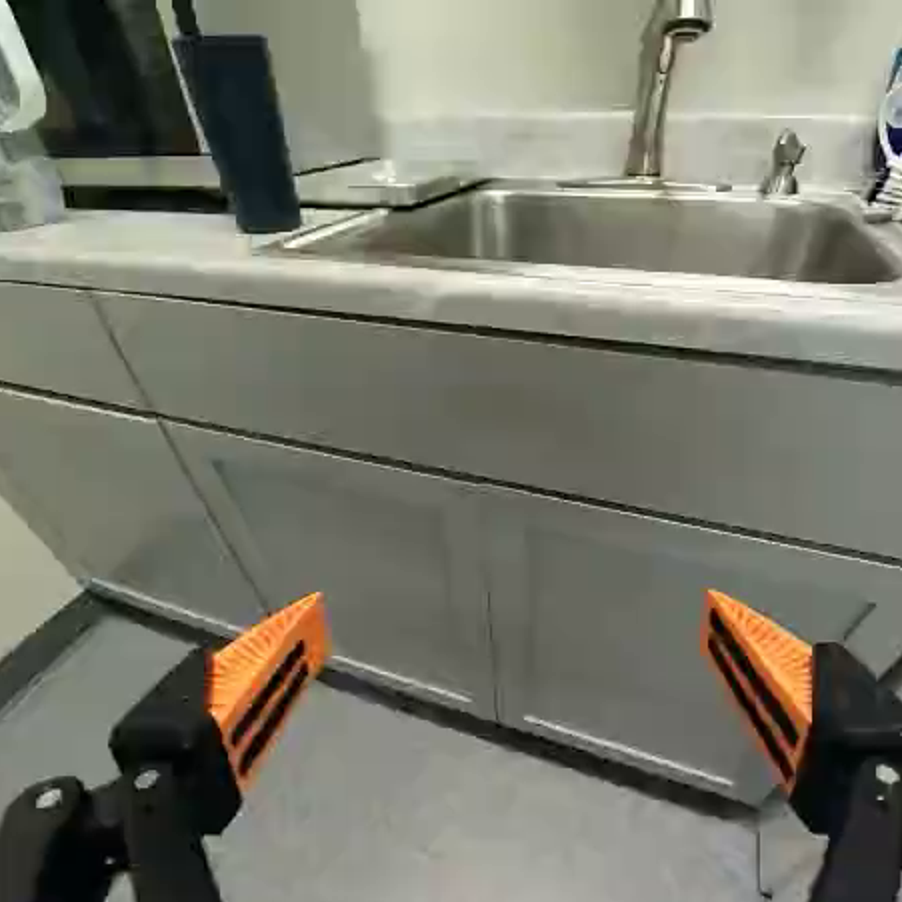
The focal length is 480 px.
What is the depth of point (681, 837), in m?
0.786
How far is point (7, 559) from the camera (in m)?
0.969
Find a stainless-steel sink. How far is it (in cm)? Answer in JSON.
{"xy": [613, 235], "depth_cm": 74.0}
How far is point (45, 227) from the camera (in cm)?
60.2
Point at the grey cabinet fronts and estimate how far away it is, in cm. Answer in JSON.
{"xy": [653, 611], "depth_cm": 55.2}
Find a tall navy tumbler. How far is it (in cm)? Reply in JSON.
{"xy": [243, 137], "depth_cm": 47.4}
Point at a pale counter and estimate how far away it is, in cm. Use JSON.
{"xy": [513, 305], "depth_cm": 37.8}
